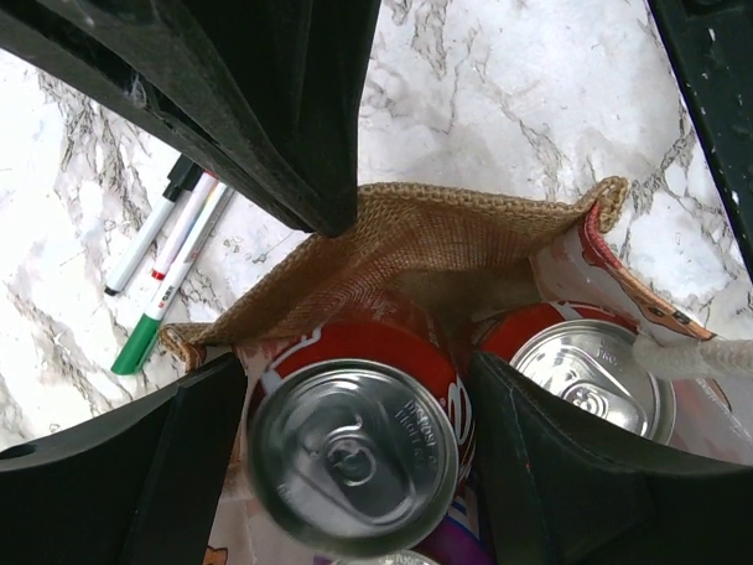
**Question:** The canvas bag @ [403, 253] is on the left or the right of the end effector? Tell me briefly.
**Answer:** Compared with the jaws, the canvas bag @ [403, 253] is off to the right.

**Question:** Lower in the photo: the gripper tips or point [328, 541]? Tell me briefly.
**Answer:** Point [328, 541] is lower in the photo.

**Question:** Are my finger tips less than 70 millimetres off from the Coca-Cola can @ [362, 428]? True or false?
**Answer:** True

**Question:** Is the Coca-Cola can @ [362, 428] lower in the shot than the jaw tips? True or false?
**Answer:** True.

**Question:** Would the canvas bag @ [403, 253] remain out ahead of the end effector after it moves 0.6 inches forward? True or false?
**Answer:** True

